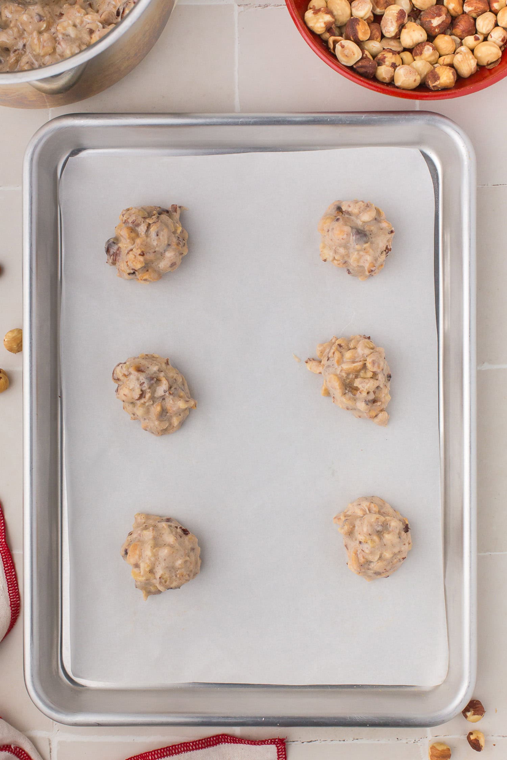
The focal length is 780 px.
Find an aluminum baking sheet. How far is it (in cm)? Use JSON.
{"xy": [252, 438], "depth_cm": 42.8}
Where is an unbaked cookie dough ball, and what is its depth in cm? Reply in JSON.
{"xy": [354, 376], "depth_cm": 41.1}
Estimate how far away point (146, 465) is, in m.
0.43
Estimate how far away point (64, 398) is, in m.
0.42
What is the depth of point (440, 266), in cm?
43.6
